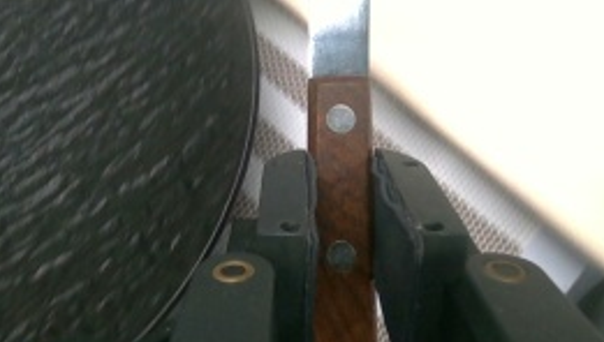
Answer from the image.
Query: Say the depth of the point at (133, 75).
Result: It's 6.4 inches away.
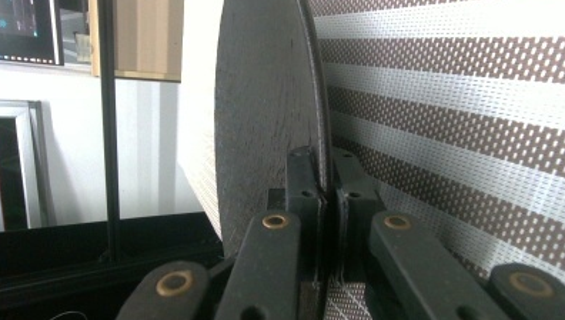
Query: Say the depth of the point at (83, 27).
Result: It's 61.1 inches away.
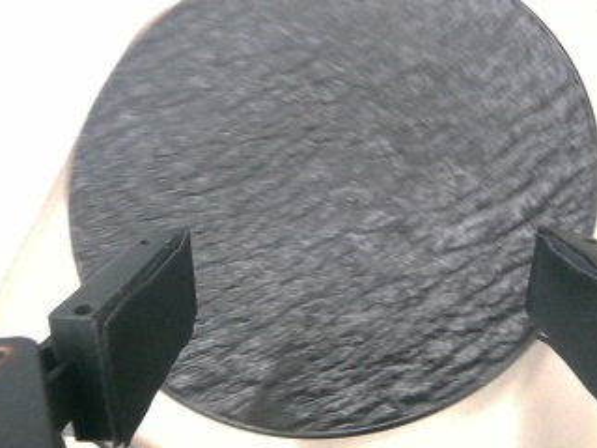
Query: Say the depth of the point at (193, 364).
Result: It's 6.5 inches away.
